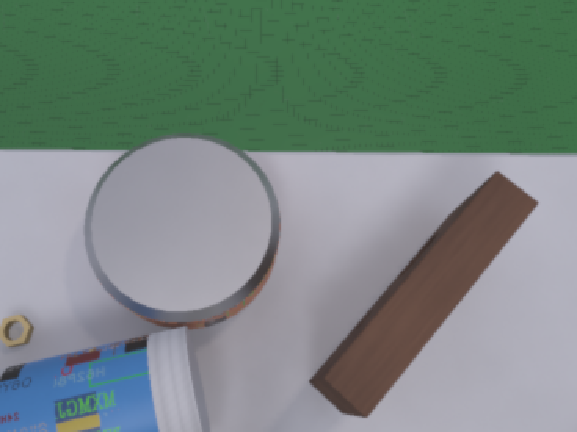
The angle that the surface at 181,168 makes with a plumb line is 90 deg.
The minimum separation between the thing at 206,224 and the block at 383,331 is 0.042 meters.
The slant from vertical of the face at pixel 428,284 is 90 deg.
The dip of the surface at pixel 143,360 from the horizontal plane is 35 deg.
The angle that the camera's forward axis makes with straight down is 16 deg.
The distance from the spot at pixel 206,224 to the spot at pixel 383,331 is 0.086 meters.
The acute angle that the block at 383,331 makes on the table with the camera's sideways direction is 49 deg.
